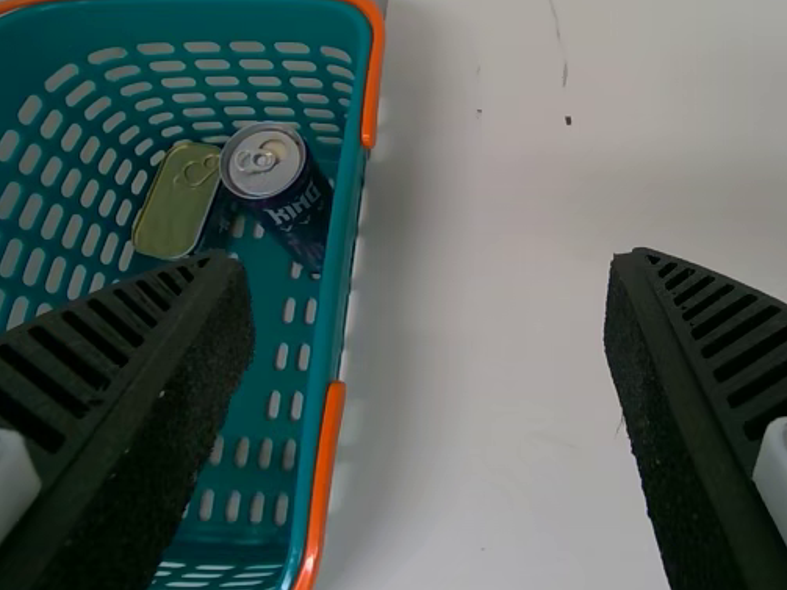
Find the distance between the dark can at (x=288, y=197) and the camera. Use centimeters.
about 37.7 centimeters

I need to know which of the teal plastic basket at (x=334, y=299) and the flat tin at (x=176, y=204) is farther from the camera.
the flat tin

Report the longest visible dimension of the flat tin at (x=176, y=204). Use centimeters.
about 10.1 centimeters

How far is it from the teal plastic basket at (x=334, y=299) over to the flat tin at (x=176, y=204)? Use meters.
about 0.267 meters

